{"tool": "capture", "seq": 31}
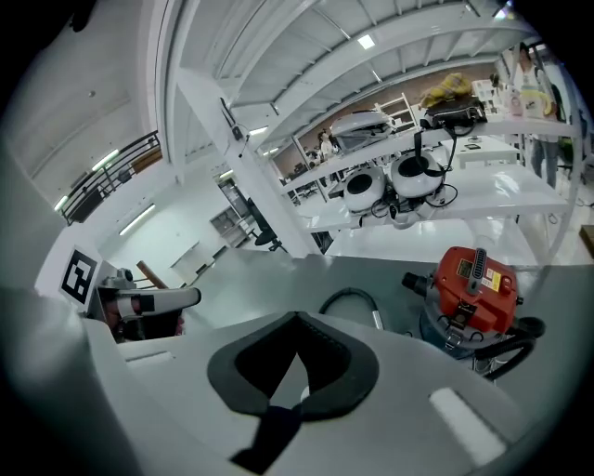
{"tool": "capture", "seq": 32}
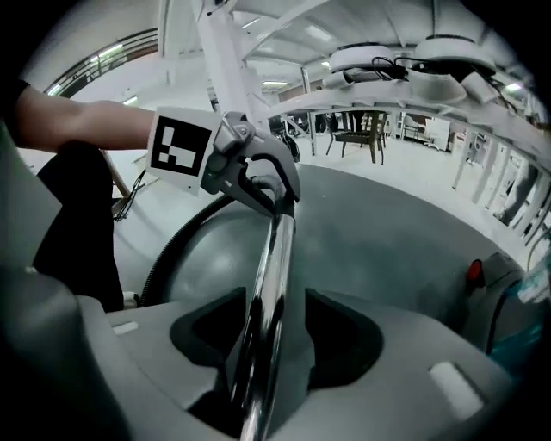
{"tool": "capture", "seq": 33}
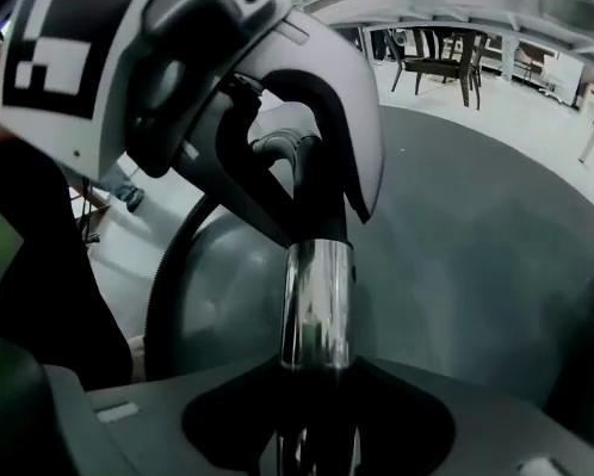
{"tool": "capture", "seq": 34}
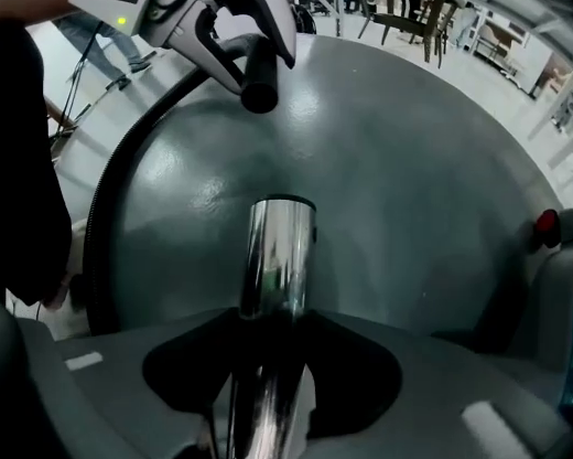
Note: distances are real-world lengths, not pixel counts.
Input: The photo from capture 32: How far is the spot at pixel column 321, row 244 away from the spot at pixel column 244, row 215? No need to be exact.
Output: The straight-line distance between the spot at pixel column 321, row 244 and the spot at pixel column 244, row 215 is 0.2 m.
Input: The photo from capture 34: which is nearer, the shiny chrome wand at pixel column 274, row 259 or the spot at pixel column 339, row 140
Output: Out of the shiny chrome wand at pixel column 274, row 259 and the spot at pixel column 339, row 140, closest to the camera is the shiny chrome wand at pixel column 274, row 259.
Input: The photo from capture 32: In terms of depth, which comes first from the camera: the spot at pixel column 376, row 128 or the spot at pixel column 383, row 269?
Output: Weighing the spot at pixel column 376, row 128 against the spot at pixel column 383, row 269 for camera distance, the nearer is the spot at pixel column 383, row 269.
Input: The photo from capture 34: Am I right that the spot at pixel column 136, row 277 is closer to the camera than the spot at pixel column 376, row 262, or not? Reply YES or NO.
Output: NO
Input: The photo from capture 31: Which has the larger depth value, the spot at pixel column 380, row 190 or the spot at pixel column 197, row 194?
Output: Of the spot at pixel column 380, row 190 and the spot at pixel column 197, row 194, the more distant from the viewpoint is the spot at pixel column 197, row 194.
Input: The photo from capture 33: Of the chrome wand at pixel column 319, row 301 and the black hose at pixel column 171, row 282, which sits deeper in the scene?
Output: Comparing the chrome wand at pixel column 319, row 301 with the black hose at pixel column 171, row 282, the object at greater depth is the black hose.
